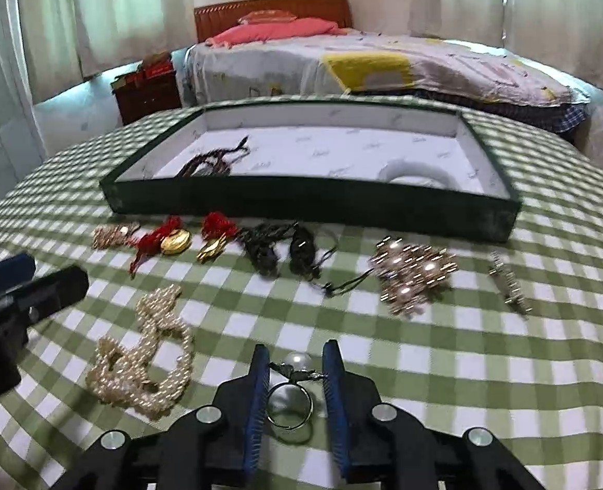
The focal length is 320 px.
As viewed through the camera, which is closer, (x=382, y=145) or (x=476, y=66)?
(x=382, y=145)

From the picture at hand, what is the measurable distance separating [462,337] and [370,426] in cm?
9.0

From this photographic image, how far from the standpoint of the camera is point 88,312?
166 millimetres

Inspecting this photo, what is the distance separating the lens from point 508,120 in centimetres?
48.6

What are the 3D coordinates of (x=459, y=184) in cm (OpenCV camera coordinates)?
(12.6, -5.1, 23.1)

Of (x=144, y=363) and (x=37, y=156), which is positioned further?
(x=37, y=156)

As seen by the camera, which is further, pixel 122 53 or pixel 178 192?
pixel 122 53

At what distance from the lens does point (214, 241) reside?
0.200 m

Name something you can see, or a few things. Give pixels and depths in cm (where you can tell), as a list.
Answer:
- green tray (305, 205): 20.8 cm
- white bangle (414, 174)
- pearl ring (292, 394)
- pearl necklace (144, 361)

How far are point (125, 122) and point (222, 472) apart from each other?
233.7cm

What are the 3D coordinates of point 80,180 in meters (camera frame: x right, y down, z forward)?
(-0.300, -0.097, 0.352)

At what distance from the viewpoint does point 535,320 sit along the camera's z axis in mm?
137

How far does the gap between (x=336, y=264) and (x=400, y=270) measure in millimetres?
38

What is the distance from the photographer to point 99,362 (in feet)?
0.419

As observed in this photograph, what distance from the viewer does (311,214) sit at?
21.1 centimetres

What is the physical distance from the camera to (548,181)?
260 mm

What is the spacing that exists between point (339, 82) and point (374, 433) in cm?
61.2

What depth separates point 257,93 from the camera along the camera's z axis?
2.879ft
